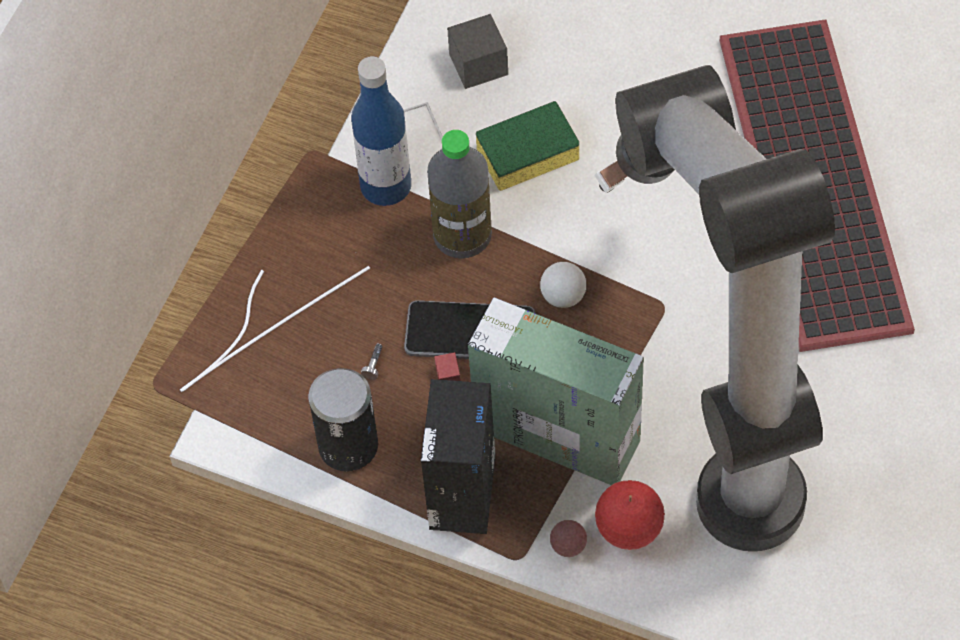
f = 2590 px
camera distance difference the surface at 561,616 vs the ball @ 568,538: 0.67 meters
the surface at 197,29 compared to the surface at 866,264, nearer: the surface at 866,264
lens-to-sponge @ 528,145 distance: 2.99 meters
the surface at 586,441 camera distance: 2.74 meters
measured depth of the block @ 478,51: 3.03 meters
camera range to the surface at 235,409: 2.86 meters
